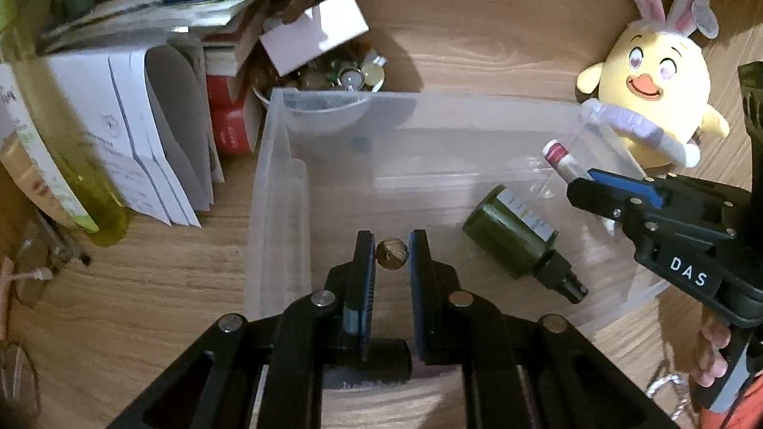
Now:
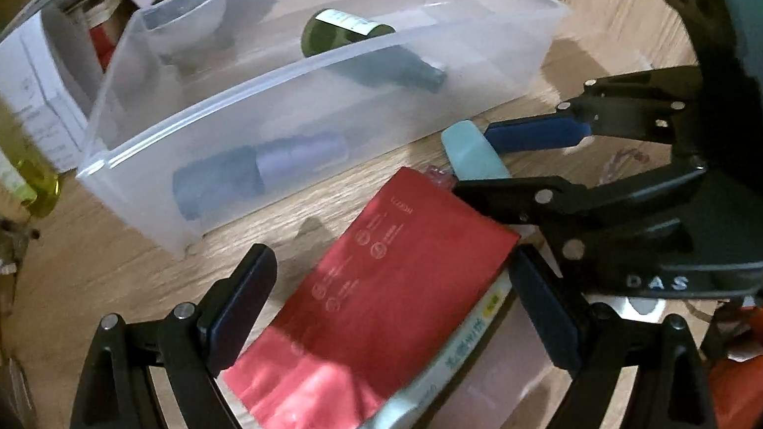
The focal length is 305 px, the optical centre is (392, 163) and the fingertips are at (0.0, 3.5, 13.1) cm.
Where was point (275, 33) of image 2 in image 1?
[415, 156]
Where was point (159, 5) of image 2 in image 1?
[307, 93]
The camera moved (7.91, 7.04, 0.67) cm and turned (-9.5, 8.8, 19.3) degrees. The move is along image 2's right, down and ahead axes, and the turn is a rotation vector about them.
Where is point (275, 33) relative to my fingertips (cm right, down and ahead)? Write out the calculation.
In image 1: (415, 156)
Lens distortion: too large to triangulate
Estimated depth ≈ 22.5 cm
Right of the camera ≈ -9.8 cm
Down from the camera ≈ -10.9 cm
From the fingertips = (right, down, depth) − fingertips = (-9.8, -10.9, 22.5) − (0.0, 3.5, 13.1) = (-9.8, -14.4, 9.4) cm
Between the fingers? no
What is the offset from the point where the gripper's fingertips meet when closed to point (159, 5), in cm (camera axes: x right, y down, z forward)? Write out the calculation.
In image 1: (307, 93)
Lens distortion: too large to triangulate
Estimated depth ≈ 14.7 cm
Right of the camera ≈ -16.8 cm
Down from the camera ≈ -11.3 cm
From the fingertips = (right, down, depth) − fingertips = (-16.8, -11.3, 14.7) − (0.0, 3.5, 13.1) = (-16.8, -14.8, 1.6) cm
Between the fingers? no
